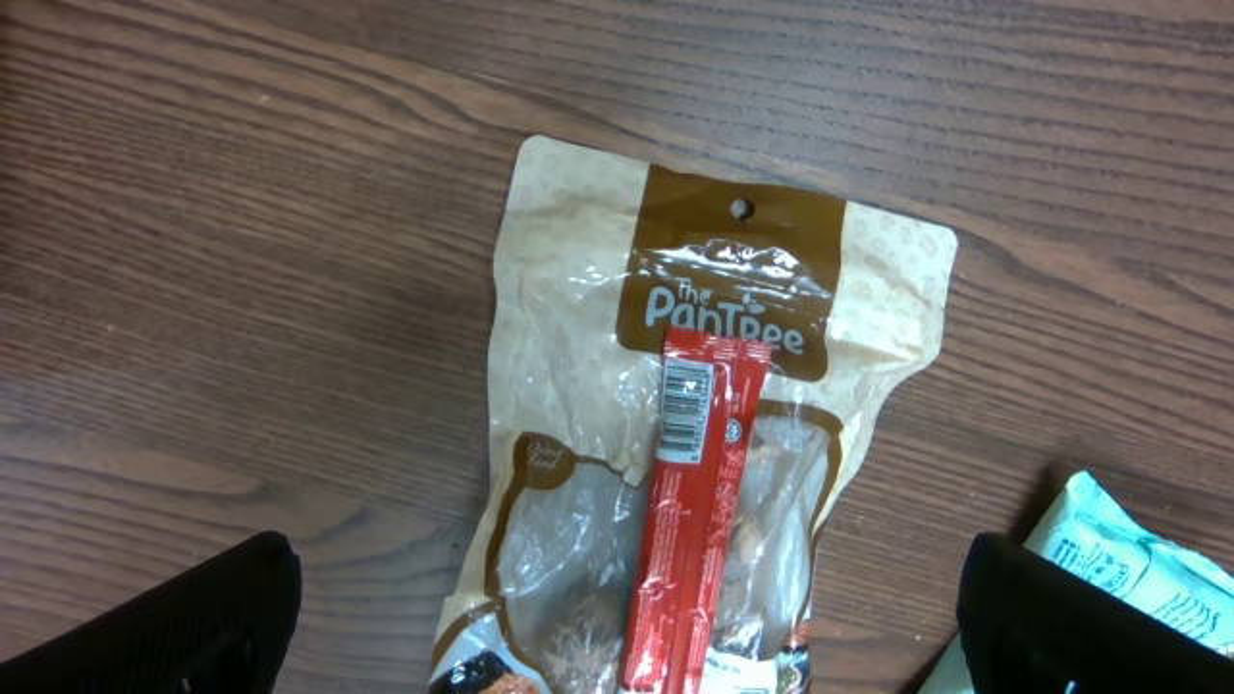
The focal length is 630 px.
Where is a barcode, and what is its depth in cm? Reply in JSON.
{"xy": [687, 374], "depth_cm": 19.7}
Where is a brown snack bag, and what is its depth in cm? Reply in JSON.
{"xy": [644, 247], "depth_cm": 20.2}
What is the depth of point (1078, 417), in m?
0.232
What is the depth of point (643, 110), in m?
0.211
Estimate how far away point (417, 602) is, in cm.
24.9
